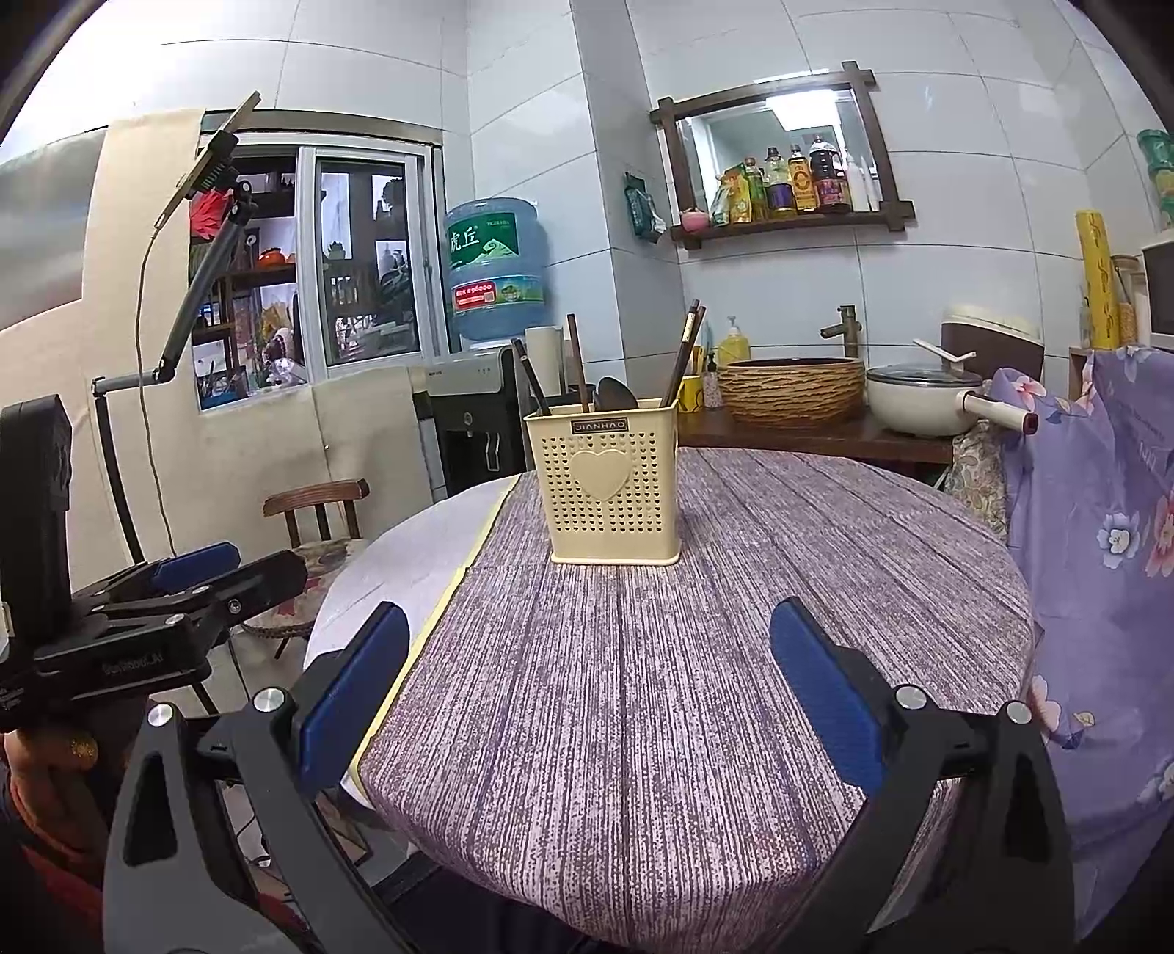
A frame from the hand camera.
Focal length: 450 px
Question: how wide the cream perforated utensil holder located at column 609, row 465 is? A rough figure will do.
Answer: about 13 centimetres

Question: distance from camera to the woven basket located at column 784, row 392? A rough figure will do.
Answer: about 90 centimetres

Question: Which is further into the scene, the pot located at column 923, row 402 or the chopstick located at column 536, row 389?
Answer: the pot

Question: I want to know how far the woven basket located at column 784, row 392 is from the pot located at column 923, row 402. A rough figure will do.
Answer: about 31 centimetres

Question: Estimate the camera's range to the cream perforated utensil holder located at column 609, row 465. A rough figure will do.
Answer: about 42 centimetres

